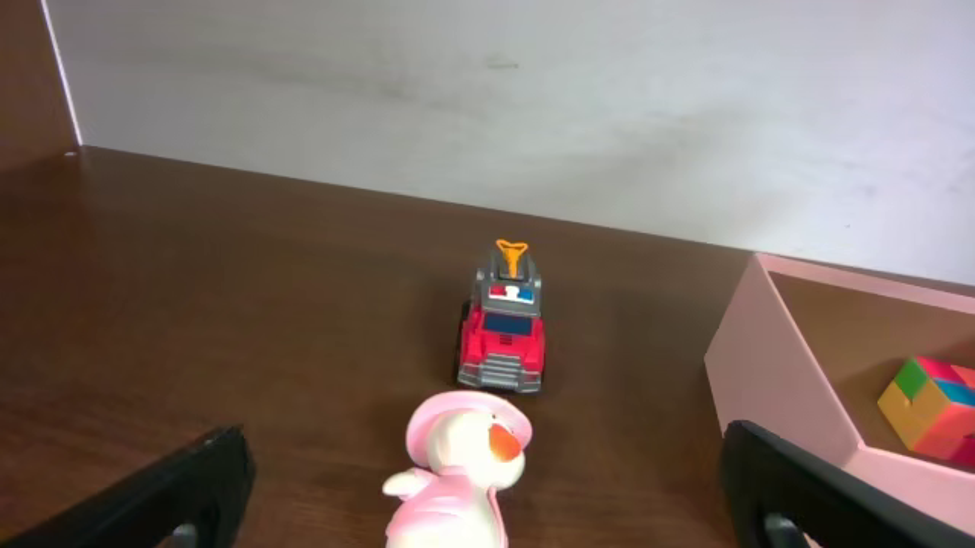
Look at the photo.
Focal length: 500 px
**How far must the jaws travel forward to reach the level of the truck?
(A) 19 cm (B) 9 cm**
(A) 19 cm

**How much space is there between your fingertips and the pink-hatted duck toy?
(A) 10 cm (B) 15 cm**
(B) 15 cm

